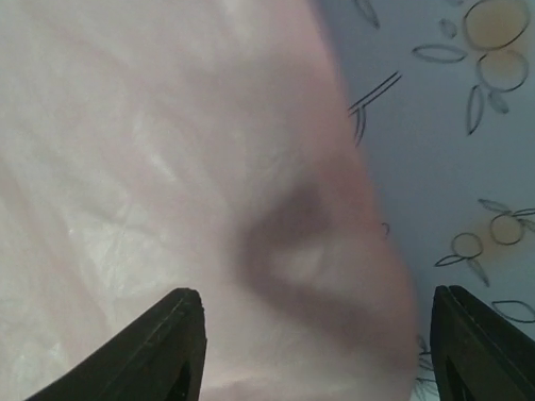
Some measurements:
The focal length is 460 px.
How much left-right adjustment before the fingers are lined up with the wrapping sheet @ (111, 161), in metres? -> left: 0.063 metres
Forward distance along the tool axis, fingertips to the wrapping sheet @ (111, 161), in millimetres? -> 47 millimetres
